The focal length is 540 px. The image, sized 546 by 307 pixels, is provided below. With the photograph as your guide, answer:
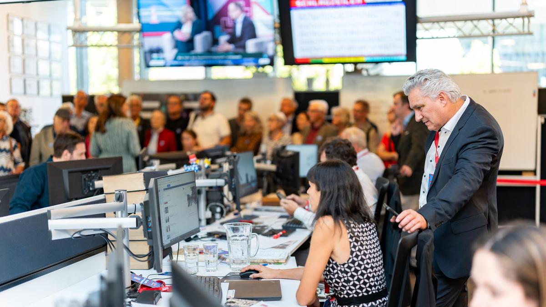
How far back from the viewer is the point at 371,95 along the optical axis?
768 centimetres

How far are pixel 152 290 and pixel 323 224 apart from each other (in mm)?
753

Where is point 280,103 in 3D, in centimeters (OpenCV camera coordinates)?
(12, -73, 782)

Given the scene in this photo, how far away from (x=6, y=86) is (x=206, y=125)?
2681mm

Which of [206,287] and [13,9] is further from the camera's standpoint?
[13,9]

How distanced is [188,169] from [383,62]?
145 inches

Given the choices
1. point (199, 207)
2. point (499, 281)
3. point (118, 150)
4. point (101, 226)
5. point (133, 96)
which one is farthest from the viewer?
point (133, 96)

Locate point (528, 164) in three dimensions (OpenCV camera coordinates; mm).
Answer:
(3148, 140, 6633)

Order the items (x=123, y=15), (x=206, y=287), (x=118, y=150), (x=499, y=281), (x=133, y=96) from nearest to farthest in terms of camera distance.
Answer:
(x=499, y=281) → (x=206, y=287) → (x=118, y=150) → (x=133, y=96) → (x=123, y=15)

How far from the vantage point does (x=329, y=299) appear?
2.51 m

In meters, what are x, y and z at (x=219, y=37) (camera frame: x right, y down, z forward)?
(-0.70, -1.51, 6.99)

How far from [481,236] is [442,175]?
33 cm

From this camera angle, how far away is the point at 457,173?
95.0 inches

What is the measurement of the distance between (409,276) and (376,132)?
5286 mm

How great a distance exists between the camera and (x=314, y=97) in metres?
8.05

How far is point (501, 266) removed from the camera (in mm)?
1177

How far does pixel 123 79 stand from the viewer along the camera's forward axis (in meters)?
9.79

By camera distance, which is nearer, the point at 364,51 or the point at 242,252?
the point at 242,252

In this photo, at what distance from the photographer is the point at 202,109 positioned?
7387 mm

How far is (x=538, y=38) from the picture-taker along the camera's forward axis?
8.52 meters

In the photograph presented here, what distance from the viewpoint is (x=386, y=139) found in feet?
22.8

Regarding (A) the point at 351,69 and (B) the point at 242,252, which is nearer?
(B) the point at 242,252

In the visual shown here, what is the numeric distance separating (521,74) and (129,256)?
19.5 ft
